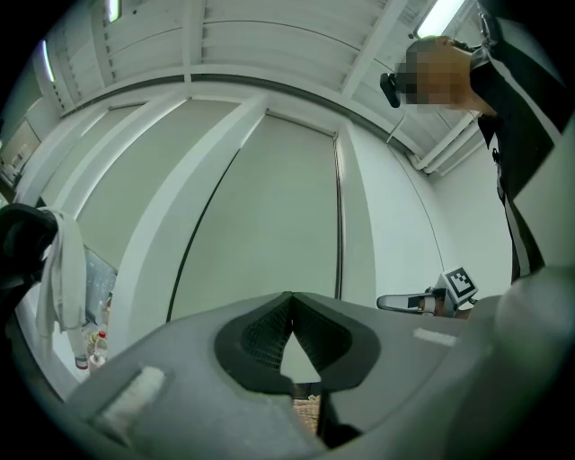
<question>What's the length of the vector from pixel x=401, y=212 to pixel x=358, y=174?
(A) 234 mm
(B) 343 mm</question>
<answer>(B)</answer>
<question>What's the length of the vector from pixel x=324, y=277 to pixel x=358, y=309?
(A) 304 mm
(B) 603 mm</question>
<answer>(B)</answer>
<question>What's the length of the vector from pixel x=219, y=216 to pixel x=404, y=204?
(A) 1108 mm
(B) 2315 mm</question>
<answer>(A)</answer>
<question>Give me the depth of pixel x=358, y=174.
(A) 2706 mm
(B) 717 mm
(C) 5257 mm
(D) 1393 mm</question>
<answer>(B)</answer>
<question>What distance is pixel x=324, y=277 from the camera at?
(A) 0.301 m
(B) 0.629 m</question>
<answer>(B)</answer>
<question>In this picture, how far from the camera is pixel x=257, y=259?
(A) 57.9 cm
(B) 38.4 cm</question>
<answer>(A)</answer>
